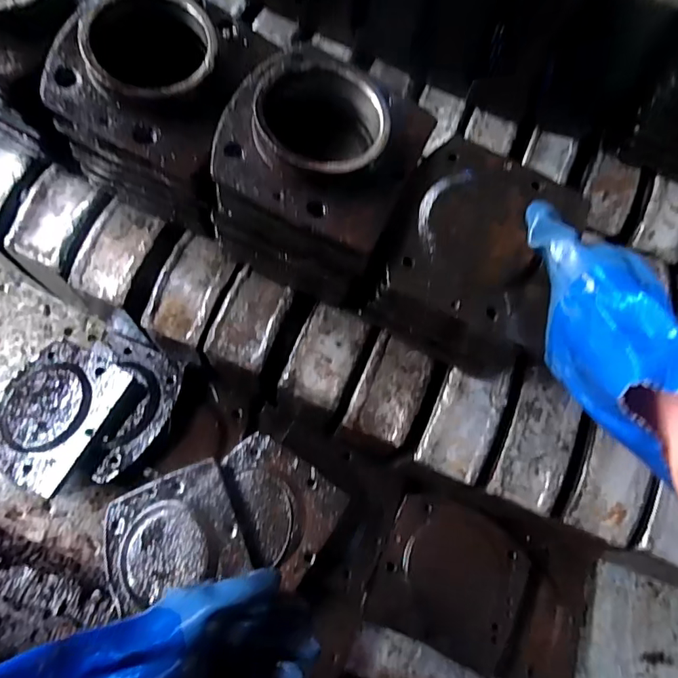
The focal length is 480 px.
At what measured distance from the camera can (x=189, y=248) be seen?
0.48 m

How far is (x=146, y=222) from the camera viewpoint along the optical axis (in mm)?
487

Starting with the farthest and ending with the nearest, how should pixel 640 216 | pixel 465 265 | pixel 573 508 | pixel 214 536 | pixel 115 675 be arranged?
pixel 640 216, pixel 214 536, pixel 573 508, pixel 465 265, pixel 115 675

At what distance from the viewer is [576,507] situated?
44.2cm

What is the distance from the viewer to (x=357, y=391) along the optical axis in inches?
17.92

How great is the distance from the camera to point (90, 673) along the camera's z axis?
0.29 metres

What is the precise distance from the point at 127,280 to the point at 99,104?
15.9 centimetres

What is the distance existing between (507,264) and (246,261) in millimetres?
250

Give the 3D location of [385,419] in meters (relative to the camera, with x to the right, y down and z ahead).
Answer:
(0.044, 0.076, 0.454)

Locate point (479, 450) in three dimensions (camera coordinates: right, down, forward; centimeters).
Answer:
(13.1, 10.4, 44.6)

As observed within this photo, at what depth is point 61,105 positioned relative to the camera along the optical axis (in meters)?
0.38

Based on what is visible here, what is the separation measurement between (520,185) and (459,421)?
0.21 meters

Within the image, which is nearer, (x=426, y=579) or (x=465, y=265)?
(x=465, y=265)

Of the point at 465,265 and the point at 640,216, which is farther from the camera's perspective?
the point at 640,216

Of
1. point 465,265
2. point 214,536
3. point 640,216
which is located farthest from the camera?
point 640,216

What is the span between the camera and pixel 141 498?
20.41 inches

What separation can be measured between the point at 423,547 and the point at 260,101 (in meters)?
0.47

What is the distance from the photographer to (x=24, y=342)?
0.62 meters

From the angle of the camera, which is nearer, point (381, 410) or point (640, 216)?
point (381, 410)

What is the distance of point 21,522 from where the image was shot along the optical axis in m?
0.53

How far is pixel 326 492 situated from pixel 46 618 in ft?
1.03

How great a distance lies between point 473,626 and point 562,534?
0.16 meters

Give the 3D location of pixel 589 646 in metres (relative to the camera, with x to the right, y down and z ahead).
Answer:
(0.285, 0.349, 0.547)
